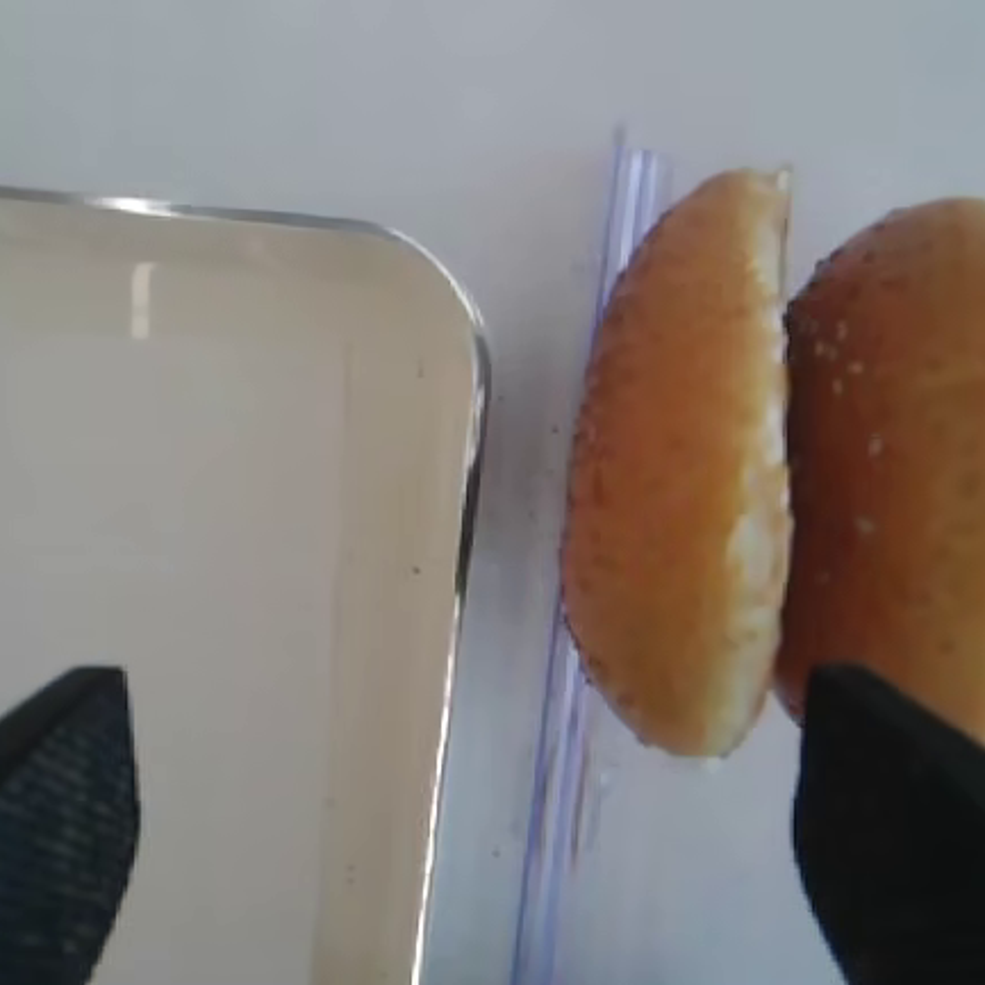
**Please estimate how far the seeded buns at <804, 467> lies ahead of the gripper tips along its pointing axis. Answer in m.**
Still 0.049 meters.

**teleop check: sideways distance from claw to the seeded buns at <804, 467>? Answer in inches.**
Maybe 2.0 inches right.

